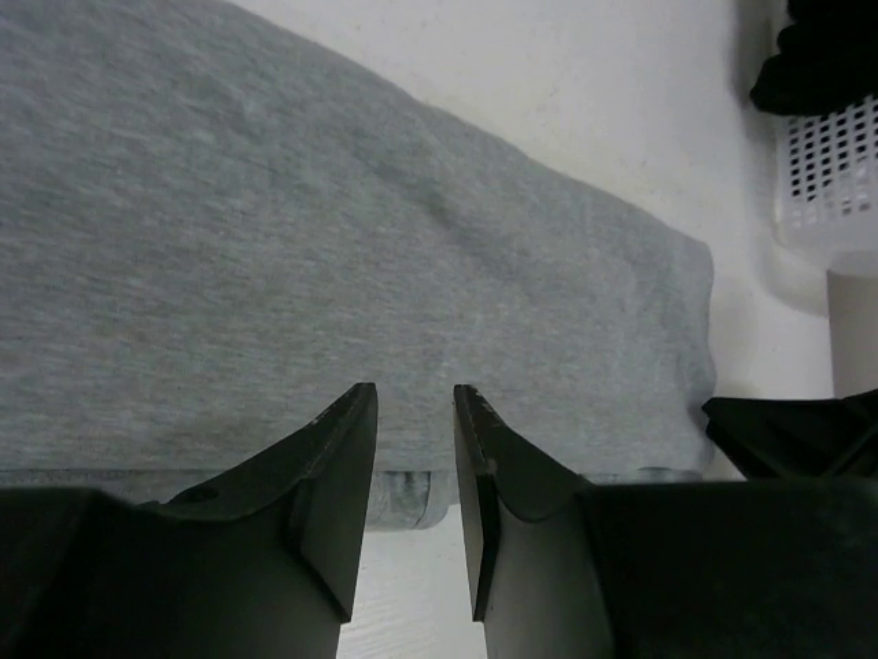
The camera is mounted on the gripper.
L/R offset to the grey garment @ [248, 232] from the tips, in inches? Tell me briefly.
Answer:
Estimate: 2.4 inches to the left.
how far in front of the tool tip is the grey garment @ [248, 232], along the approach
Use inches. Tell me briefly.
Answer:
2.9 inches in the pointing direction.
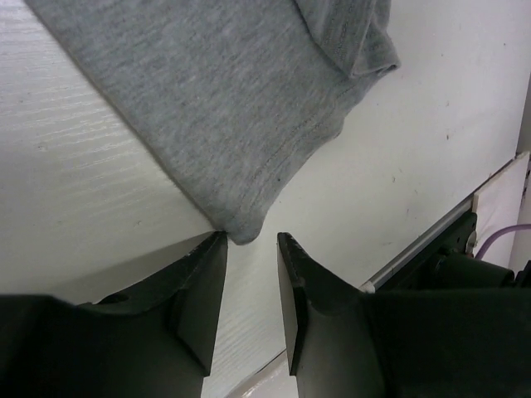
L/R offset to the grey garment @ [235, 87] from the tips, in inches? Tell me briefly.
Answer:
Estimate: 0.2 inches to the left.
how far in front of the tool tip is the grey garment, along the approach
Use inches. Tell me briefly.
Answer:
1.8 inches in the pointing direction.
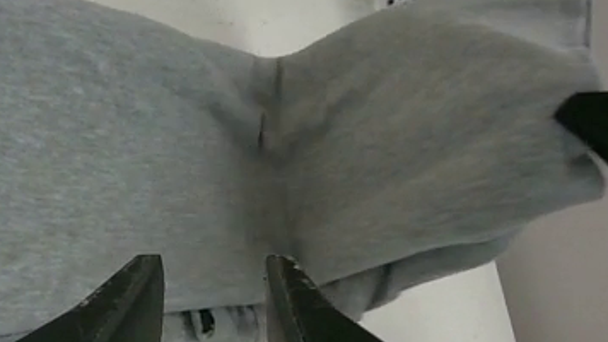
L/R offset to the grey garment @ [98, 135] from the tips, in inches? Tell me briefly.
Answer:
Estimate: 2.4 inches to the left.
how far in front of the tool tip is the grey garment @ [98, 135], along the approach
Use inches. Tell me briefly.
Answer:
6.1 inches in the pointing direction.
